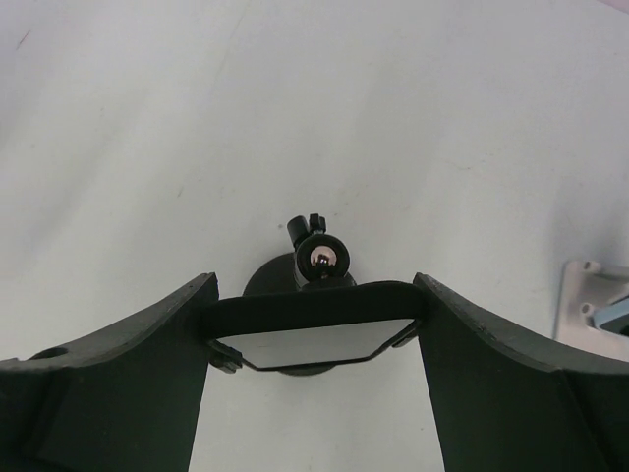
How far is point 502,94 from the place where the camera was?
0.447 m

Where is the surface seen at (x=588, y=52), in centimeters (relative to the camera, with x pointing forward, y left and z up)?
(47.5, -33.6, 23.3)

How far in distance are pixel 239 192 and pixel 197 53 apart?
17.1cm

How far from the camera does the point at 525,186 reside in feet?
1.381

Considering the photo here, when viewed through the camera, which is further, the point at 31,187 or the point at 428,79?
the point at 428,79

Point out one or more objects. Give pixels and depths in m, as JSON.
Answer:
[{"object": "phone", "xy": [310, 332], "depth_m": 0.130}]

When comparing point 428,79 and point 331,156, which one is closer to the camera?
point 331,156

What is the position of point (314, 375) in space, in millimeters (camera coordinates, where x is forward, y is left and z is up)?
(352, 4, -125)

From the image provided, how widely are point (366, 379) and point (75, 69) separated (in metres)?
0.435

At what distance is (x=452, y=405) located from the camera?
105 mm

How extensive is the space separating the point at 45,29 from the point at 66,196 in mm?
195

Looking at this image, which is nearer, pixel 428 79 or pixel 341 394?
pixel 341 394

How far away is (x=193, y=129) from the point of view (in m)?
0.399

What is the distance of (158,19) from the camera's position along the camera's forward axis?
16.84 inches

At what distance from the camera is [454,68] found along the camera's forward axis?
1.475 feet

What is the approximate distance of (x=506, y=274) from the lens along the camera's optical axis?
39.3 cm

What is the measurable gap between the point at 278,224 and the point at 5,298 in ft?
0.836

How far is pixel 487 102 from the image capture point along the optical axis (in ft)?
1.452
